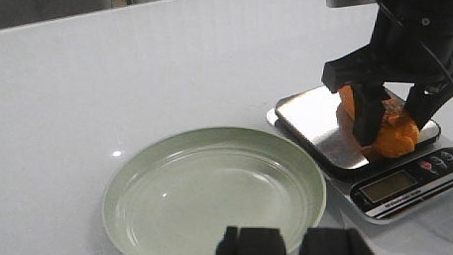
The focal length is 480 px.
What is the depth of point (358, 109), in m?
0.441
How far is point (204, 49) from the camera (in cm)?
72.8
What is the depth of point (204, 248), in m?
0.408
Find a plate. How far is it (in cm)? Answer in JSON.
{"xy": [197, 183], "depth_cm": 47.4}
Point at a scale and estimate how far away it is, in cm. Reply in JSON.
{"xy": [385, 188], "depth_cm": 44.9}
